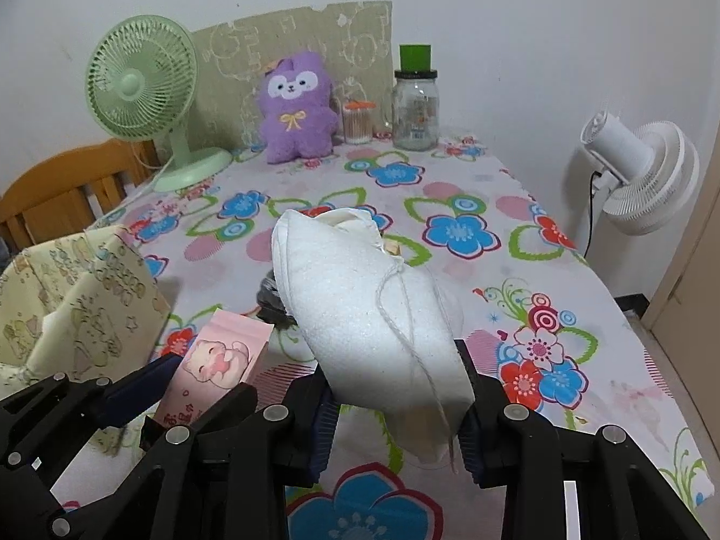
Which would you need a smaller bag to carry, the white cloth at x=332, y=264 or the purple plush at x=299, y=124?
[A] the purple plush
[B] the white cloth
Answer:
B
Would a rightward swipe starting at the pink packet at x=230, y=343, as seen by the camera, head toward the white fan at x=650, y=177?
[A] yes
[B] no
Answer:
A
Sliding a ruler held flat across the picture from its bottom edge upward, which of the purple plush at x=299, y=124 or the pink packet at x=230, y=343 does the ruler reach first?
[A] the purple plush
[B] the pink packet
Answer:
B
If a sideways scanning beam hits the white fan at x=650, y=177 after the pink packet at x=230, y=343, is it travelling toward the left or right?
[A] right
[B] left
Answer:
A
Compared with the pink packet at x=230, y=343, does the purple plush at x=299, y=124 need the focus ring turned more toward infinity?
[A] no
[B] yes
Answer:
B
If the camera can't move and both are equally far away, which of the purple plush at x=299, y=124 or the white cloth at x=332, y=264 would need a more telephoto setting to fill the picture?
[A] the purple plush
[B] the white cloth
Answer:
B
